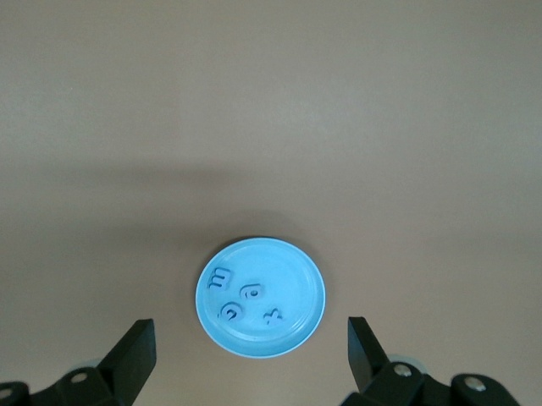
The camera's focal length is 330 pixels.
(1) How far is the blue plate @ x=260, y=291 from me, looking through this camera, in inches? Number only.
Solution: 20.1
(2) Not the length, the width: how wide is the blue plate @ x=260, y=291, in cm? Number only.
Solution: 19.6
